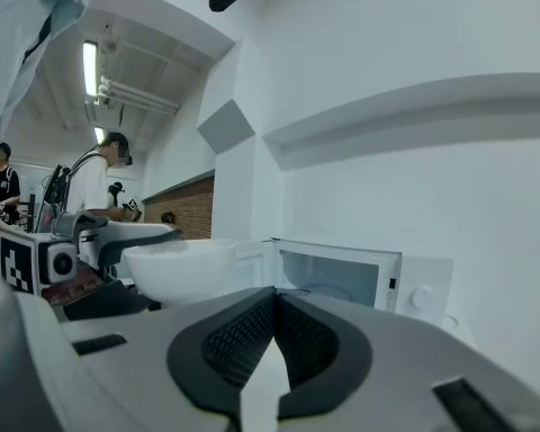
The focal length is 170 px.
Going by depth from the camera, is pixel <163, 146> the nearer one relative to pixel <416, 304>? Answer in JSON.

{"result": false}

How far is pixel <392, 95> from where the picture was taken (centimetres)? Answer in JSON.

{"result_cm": 39.4}

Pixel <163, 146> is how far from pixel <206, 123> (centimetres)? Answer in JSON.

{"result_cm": 229.8}

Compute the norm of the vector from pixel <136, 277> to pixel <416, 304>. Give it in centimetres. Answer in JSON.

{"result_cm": 38.9}

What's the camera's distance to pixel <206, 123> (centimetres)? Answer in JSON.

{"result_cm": 84.2}

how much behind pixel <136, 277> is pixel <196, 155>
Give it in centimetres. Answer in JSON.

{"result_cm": 132.0}

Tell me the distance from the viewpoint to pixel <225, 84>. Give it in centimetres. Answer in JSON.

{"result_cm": 71.8}

